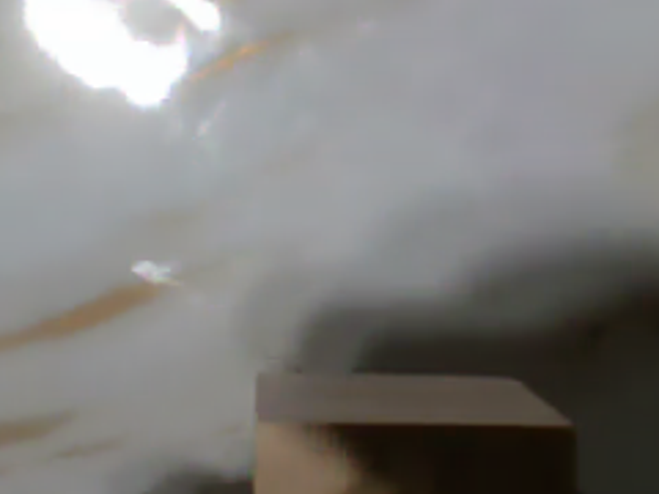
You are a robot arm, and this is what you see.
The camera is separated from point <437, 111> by 13.6 inches.
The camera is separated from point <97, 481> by 13.5 inches.
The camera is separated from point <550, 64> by 13.6 inches.
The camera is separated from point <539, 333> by 13.8 inches.
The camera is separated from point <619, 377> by 14.0 inches.
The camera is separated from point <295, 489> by 6.8 inches.
